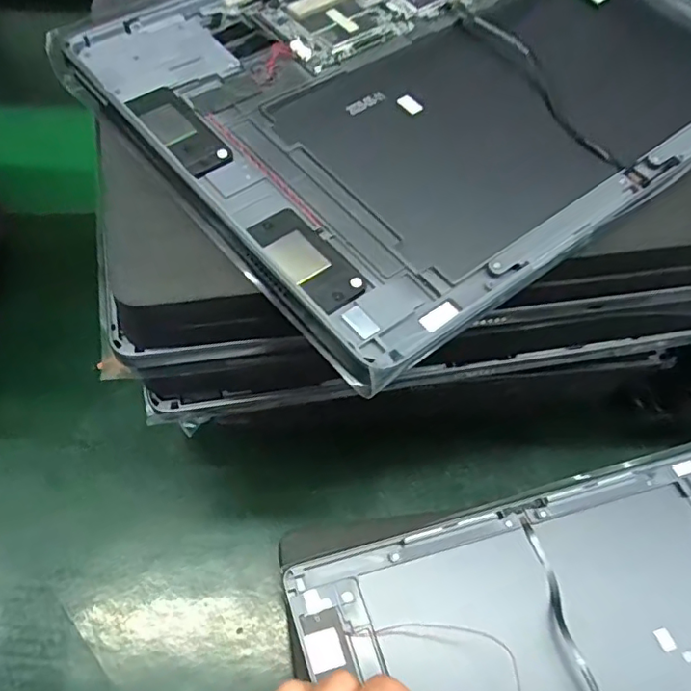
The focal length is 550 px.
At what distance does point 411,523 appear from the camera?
279mm

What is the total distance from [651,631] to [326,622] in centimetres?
15.5

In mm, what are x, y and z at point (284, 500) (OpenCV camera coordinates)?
(-35, 89, 301)

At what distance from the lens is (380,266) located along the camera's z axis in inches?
6.74

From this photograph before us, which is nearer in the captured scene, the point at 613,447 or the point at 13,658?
the point at 13,658

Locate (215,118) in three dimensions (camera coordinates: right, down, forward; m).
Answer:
(-0.045, -0.074, 0.195)

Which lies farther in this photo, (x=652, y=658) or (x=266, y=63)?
(x=652, y=658)

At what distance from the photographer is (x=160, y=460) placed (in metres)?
0.305

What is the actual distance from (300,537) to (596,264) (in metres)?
0.176

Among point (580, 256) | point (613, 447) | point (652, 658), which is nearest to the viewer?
point (580, 256)

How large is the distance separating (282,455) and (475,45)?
0.676ft

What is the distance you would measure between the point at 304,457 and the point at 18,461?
0.545 feet

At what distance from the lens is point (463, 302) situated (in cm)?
17.0

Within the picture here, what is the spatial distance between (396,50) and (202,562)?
24.8 centimetres

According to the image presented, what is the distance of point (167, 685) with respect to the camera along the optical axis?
241 millimetres

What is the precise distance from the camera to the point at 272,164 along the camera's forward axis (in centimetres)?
18.8

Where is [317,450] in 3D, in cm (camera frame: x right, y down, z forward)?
(-1.7, 6.2, 31.2)

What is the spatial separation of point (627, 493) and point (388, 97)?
22.8 centimetres

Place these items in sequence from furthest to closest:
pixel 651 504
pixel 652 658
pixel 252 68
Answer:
pixel 651 504, pixel 652 658, pixel 252 68

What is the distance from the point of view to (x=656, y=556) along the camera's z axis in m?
0.288

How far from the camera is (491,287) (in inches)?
6.83

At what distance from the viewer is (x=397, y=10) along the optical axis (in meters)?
0.244

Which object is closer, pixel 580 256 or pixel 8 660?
pixel 580 256
